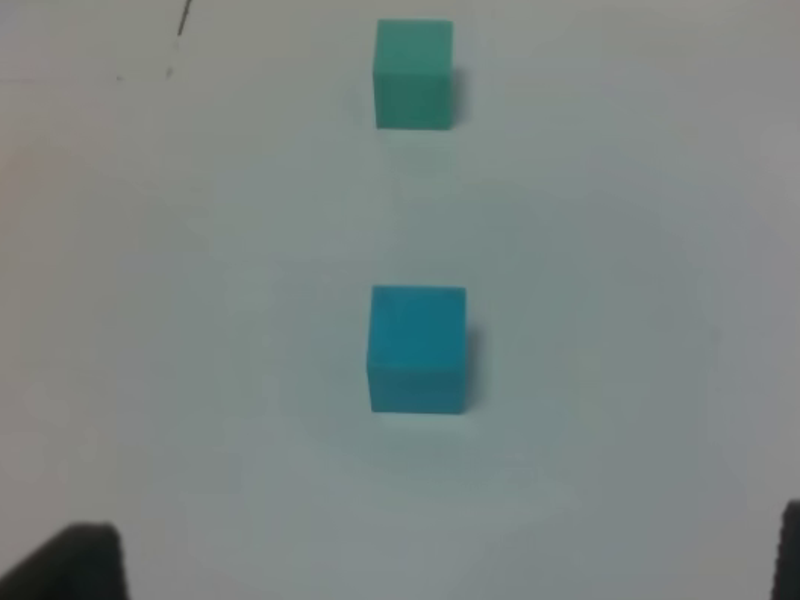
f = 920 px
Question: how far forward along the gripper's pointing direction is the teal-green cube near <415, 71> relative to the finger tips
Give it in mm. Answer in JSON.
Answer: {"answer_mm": 389}

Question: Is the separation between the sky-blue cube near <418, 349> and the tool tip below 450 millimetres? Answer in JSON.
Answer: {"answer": true}

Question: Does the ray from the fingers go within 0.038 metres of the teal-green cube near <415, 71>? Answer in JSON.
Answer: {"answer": true}

